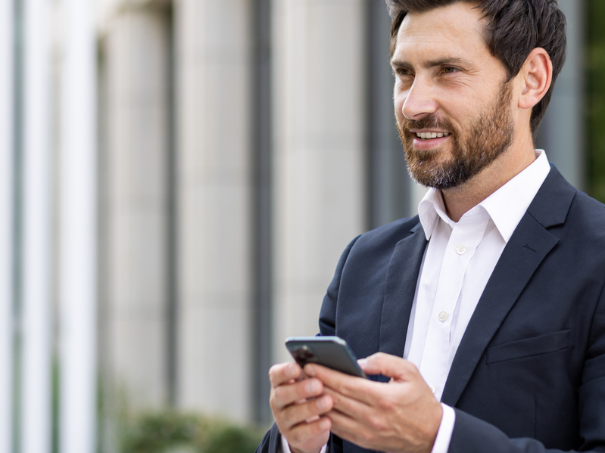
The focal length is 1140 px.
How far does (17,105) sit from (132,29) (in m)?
7.53

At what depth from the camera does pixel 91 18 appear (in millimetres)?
8841

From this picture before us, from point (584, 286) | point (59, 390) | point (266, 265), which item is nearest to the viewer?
point (584, 286)

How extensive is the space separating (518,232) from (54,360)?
8.45 metres

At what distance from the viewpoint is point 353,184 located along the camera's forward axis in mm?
11539

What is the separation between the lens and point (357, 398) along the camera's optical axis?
195cm

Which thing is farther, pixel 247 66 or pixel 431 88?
pixel 247 66

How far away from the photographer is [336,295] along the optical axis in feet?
8.73

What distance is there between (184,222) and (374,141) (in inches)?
162

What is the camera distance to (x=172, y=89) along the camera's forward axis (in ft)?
57.1

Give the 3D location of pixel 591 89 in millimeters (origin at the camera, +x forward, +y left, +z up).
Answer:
(9224, -2346, 1111)

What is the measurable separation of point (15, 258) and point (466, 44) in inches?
318

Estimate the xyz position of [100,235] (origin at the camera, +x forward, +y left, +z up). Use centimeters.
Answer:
(1939, 342, -15)

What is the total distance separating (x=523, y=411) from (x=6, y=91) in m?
8.47

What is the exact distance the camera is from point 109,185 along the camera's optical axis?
60.6ft

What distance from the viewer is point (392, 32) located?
2494 mm

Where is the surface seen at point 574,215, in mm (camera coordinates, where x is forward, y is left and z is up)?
(2296, -548, 21)

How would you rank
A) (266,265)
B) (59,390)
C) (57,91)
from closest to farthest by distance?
(59,390), (57,91), (266,265)

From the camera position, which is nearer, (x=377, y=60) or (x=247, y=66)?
(x=377, y=60)

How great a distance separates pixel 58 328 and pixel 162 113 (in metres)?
8.88

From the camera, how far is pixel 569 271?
218 centimetres

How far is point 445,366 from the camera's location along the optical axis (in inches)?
89.0

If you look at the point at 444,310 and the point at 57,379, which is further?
the point at 57,379
